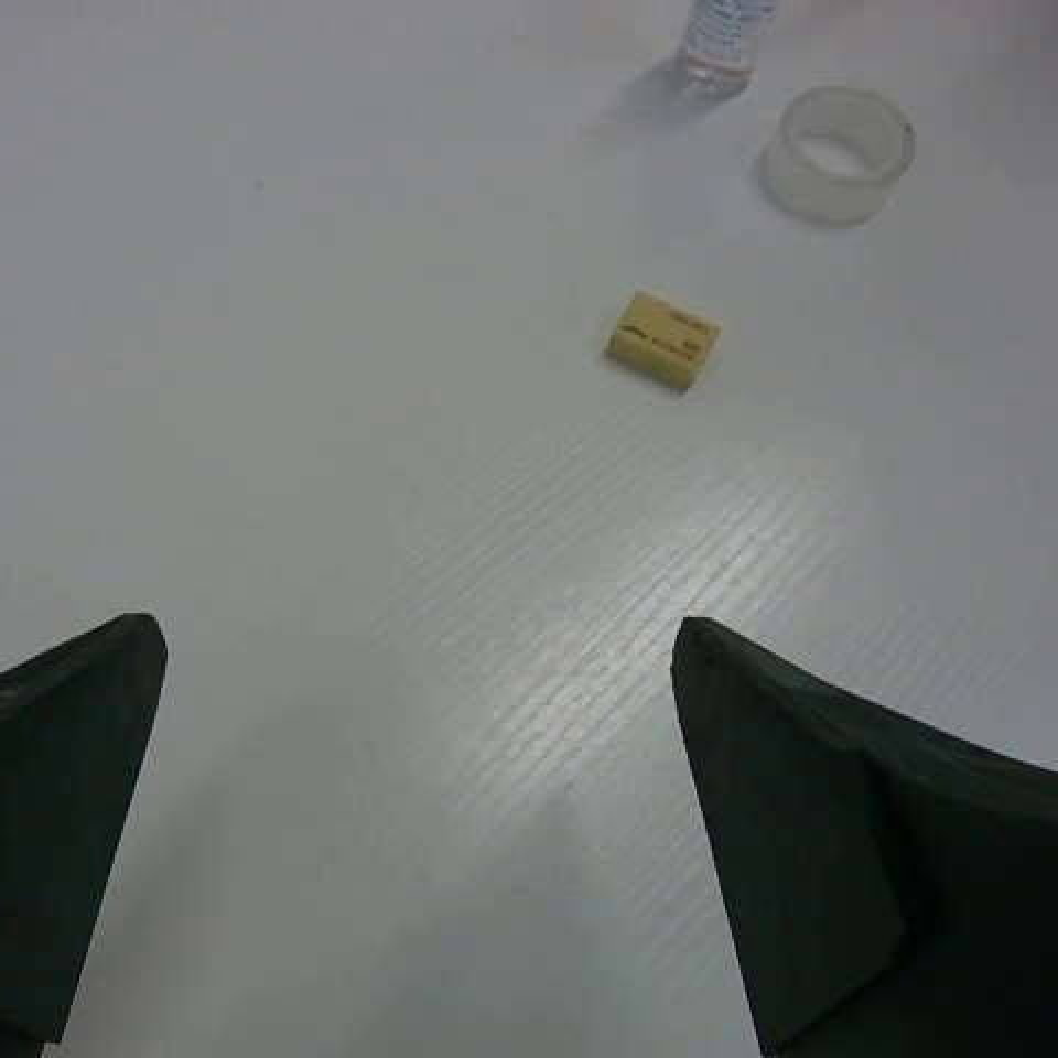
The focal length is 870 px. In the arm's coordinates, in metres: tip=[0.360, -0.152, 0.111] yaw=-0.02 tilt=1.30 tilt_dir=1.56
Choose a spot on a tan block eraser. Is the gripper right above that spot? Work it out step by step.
Tan block eraser: pixel (657, 340)
Where the gripper would land: (434, 751)
Gap right in the picture ≈ 0.075 m
Gap up in the picture ≈ 0.135 m
Picture right, in the arm's axes = (cos(yaw), sin(yaw)) = (cos(-0.02), sin(-0.02)) = (1.000, -0.020)
Picture up, in the arm's axes = (-sin(yaw), cos(yaw)) = (0.020, 1.000)
Move = gap right × picture right + gap up × picture up = 0.075 × (1.000, -0.020) + 0.135 × (0.020, 1.000) = (0.078, 0.134) m
Goal = tip + move = (0.360, -0.152) + (0.078, 0.134) = (0.438, -0.018) m
Distance to move = √(0.078² + 0.134²) = 0.155 m
Lined up (within 0.02 m)? 0.155 ≥ 0.02, so no
